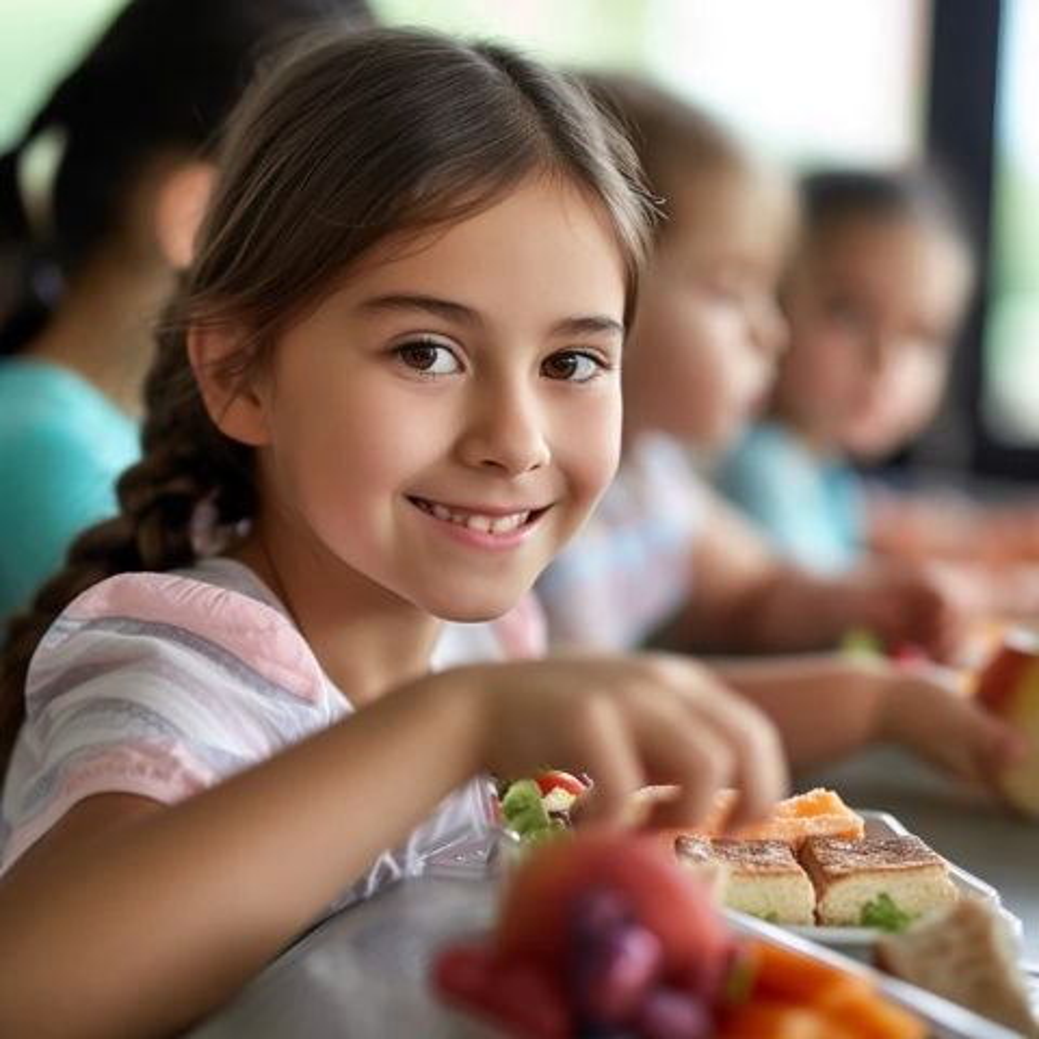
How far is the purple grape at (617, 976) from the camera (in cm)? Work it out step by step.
Opposite edges: (621, 924), (621, 1027)
True size ≈ 2.2 cm
Apparent size = 1027 - 924 = 103 px
Focal length ≈ 1980 px
Distance = focal length · true size / apparent size = 1980 · 2.2 / 103 = 42.3 cm
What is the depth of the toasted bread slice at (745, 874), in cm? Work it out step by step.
Opposite edges: (676, 838), (814, 923)
True size ≈ 5.2 cm
Apparent size = √((814 - 676)² + (923 - 838)²) = 162 px
Distance = focal length · true size / apparent size = 1980 · 5.2 / 162 = 63.6 cm
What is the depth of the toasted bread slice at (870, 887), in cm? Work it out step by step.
Opposite edges: (813, 887), (953, 880)
True size ≈ 4.5 cm
Apparent size = √((953 - 813)² + (887 - 880)²) = 140 px
Distance = focal length · true size / apparent size = 1980 · 4.5 / 140 = 63.6 cm
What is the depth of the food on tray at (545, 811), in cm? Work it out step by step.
Opposite edges: (500, 815), (590, 785)
True size ≈ 3.0 cm
Apparent size = √((590 - 500)² + (815 - 785)²) = 95 px
Distance = focal length · true size / apparent size = 1980 · 3.0 / 95 = 62.5 cm
